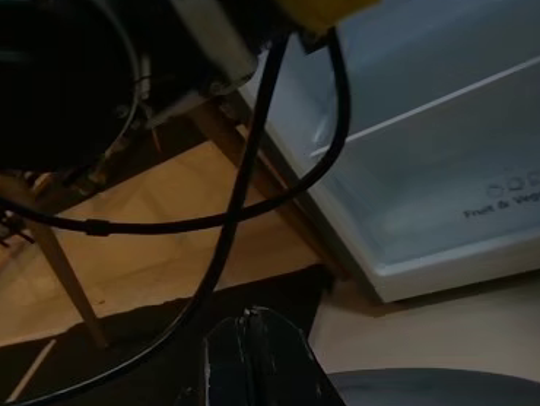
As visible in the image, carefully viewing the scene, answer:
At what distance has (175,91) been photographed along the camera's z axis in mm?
215

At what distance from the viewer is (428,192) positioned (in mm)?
844

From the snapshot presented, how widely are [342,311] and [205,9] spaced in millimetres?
863

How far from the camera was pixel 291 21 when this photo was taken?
0.21 m

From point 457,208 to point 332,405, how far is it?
0.80 metres

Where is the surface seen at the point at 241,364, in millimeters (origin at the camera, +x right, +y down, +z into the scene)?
(-4, 24, 86)

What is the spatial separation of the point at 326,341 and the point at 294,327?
0.91 m

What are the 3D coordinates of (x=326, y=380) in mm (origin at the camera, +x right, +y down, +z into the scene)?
(8, 26, 86)

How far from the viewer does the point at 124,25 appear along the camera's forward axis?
19.6 centimetres

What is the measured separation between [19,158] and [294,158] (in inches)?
25.52

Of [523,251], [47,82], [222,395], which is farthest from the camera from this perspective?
[523,251]

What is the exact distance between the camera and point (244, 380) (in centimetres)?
8.3

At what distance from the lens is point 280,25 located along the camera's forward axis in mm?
211

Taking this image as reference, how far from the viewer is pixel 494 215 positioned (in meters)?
0.82

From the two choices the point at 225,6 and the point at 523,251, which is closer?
the point at 225,6

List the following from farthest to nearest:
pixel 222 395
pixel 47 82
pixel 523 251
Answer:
pixel 523 251 > pixel 47 82 > pixel 222 395

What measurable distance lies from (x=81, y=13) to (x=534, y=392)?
341 mm

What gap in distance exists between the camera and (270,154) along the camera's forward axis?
83.2 cm

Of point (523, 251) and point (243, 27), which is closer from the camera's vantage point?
point (243, 27)

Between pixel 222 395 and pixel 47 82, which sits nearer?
pixel 222 395

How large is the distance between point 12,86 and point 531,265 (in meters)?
0.78

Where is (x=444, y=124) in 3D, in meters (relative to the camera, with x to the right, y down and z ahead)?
(0.217, -0.098, 0.776)

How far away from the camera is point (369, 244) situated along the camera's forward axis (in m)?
0.91
